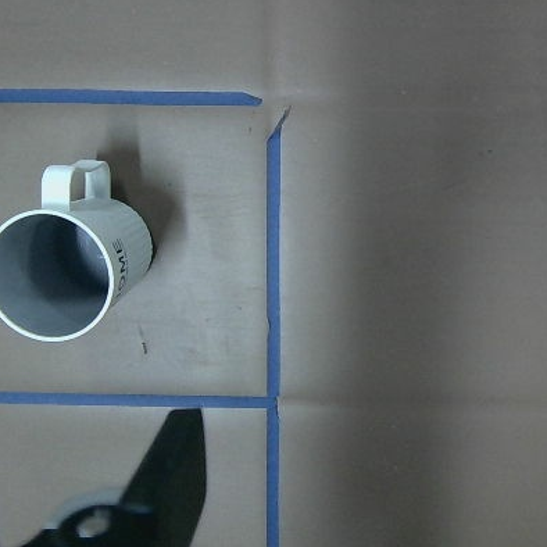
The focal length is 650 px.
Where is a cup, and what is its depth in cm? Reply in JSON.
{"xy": [60, 261], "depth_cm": 48.7}
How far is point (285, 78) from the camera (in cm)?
46.9
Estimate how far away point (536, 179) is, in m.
0.483
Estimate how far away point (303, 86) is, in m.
0.470
